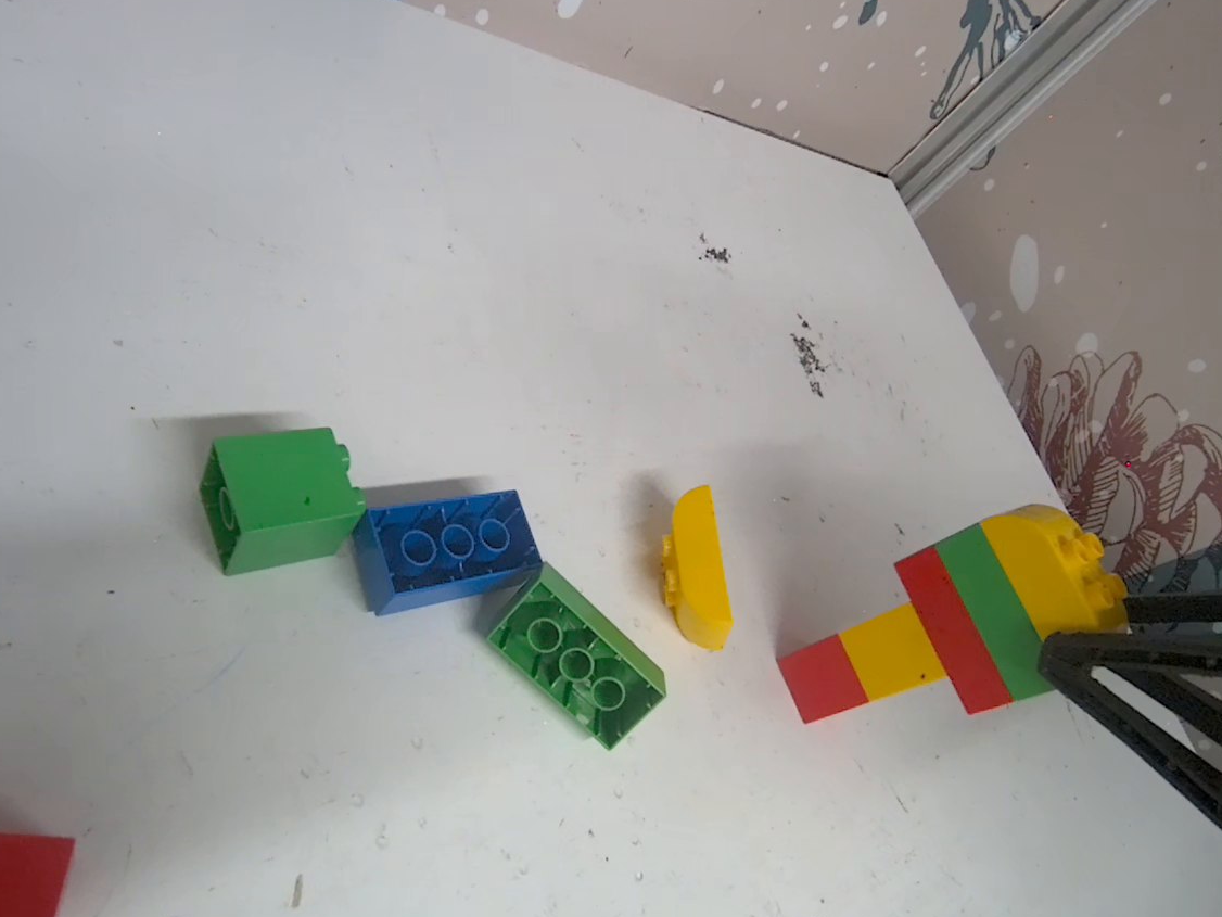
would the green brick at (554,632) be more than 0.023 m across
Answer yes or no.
yes

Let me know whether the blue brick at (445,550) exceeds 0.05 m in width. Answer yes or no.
no

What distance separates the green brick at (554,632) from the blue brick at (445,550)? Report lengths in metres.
0.050

